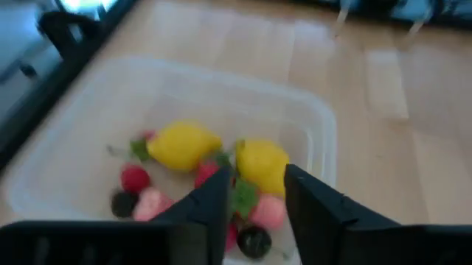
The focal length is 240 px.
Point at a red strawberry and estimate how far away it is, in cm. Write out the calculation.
Pixel: (135, 176)
Edge pixels: (121, 178), (150, 178)
Apparent size = 150 - 121 = 29 px
Actual size ~ 2.3 cm
Depth = focal length * actual size / apparent size = 240 * 2.3 / 29 = 19.0 cm
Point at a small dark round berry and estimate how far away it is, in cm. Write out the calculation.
Pixel: (125, 199)
Edge pixels: (111, 204), (136, 204)
Apparent size = 136 - 111 = 25 px
Actual size ~ 2.1 cm
Depth = focal length * actual size / apparent size = 240 * 2.1 / 25 = 20.2 cm
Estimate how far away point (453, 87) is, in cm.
28.6
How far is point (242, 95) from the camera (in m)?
0.27
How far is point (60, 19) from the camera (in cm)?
28.8
